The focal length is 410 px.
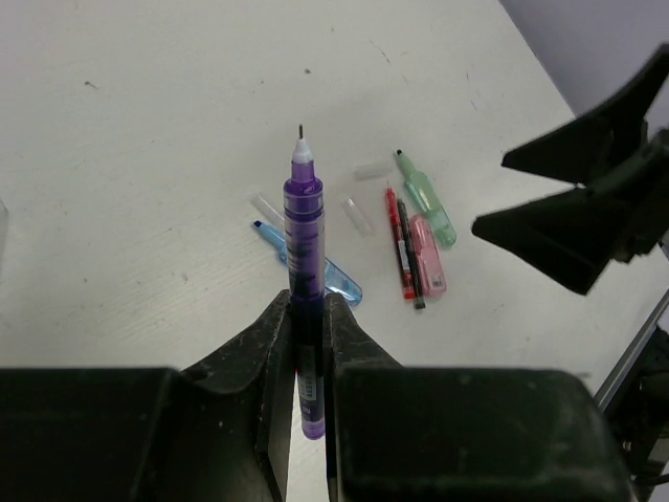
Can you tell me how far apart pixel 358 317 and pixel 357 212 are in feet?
0.340

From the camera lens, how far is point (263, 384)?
7.5 cm

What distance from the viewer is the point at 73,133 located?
31.8cm

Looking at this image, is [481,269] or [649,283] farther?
[649,283]

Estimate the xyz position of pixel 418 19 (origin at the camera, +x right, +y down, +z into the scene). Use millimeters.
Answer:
(109, -299, 533)

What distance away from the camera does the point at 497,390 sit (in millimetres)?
34

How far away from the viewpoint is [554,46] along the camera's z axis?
65.1 centimetres

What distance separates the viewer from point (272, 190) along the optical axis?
0.378m

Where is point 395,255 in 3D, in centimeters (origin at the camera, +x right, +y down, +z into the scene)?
(6.1, 0.4, 41.5)

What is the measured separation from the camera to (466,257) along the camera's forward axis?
0.454 metres

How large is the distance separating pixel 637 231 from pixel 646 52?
20.81 inches

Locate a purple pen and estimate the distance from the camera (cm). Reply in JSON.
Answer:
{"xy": [304, 225], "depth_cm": 9.8}

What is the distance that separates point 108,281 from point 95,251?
0.98 inches

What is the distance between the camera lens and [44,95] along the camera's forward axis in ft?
1.037

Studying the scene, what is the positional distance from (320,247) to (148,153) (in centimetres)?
28.9

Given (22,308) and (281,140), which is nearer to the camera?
(22,308)

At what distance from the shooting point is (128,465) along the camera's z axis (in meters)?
0.032

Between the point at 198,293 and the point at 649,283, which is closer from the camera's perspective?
the point at 198,293
